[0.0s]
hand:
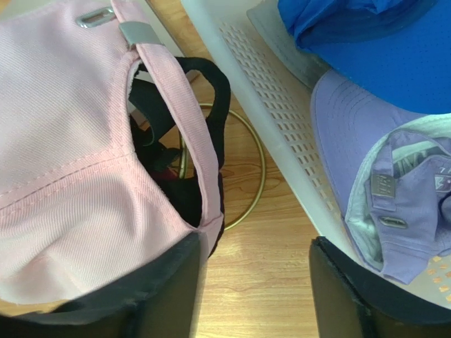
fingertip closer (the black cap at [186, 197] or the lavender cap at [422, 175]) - the black cap
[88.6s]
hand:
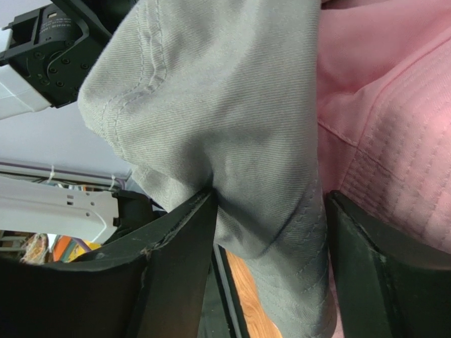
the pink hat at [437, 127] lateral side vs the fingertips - right
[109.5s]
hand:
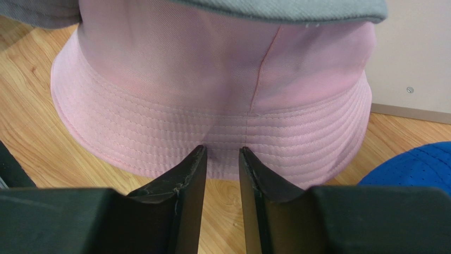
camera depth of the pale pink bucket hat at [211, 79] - 4.7 inches
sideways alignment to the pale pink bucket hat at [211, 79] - left: 0.2 inches
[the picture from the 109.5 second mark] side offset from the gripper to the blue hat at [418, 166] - right: 3.8 inches
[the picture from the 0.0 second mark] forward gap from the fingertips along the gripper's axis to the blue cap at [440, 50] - 7.1 inches
